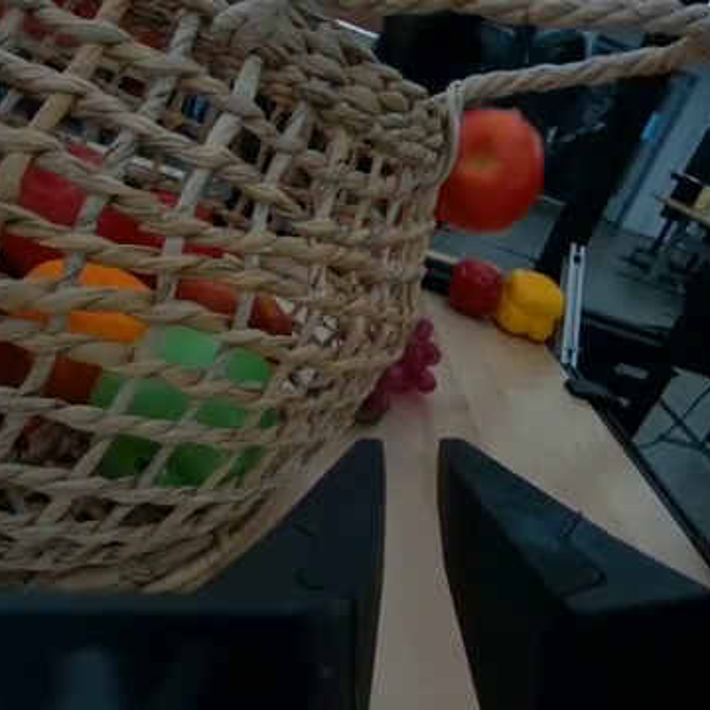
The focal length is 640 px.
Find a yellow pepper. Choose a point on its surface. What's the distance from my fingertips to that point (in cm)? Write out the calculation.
Where the fingertips would meet: at (419, 473), depth ≈ 11.0 cm
Yellow pepper: at (533, 298), depth ≈ 70.6 cm
Ahead = object depth - fingertip depth = 70.6 - 11.0 = 59.6 cm
Right of the fingertips ≈ 18.1 cm
Down from the fingertips ≈ -8.9 cm
Total distance = √(ahead² + right² + down²) = √(59.6² + 18.1² + (-8.9)²) = 62.9 cm
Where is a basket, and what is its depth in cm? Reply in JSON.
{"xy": [225, 129], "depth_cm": 20.0}
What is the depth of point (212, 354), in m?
0.217
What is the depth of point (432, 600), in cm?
30.8
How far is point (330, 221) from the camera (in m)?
0.234
